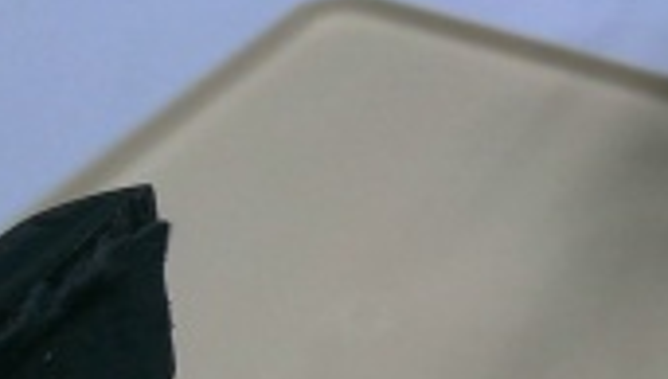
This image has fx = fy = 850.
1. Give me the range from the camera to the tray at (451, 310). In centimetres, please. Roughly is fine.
31 centimetres
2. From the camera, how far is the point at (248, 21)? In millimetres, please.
474 millimetres
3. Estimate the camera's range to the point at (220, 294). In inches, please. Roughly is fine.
13 inches
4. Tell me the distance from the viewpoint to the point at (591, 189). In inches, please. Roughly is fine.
14 inches
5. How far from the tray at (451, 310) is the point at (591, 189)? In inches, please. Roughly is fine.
4 inches
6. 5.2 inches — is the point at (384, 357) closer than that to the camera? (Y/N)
N
